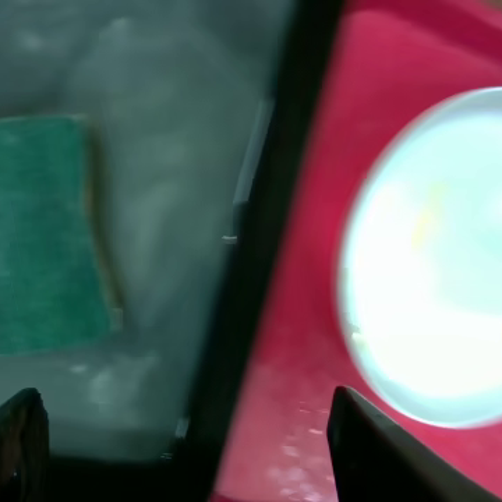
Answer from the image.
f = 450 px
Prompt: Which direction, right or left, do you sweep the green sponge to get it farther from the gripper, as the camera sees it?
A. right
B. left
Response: B

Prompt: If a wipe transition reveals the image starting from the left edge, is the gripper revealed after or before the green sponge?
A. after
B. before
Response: A

